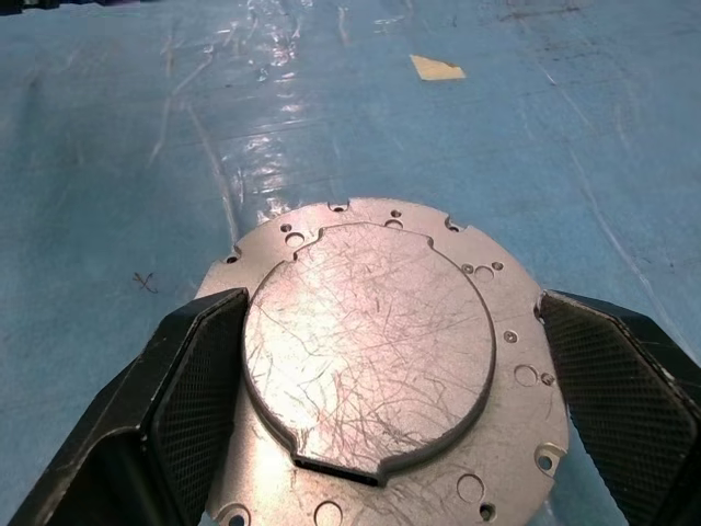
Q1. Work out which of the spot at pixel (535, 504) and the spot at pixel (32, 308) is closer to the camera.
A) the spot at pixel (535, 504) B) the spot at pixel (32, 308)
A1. A

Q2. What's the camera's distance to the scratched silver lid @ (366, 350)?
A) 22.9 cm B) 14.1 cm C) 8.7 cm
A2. C

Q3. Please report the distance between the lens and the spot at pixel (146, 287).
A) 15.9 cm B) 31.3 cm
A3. A

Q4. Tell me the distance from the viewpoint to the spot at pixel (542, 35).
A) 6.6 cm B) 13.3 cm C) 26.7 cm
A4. C

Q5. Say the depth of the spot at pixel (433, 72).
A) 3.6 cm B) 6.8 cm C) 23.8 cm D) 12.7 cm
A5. C

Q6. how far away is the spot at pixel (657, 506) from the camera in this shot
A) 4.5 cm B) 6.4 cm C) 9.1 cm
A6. B

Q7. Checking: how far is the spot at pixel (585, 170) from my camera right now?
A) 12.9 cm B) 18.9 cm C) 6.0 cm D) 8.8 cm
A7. B

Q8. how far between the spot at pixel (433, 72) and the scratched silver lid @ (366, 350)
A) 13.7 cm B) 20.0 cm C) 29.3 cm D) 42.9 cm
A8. B

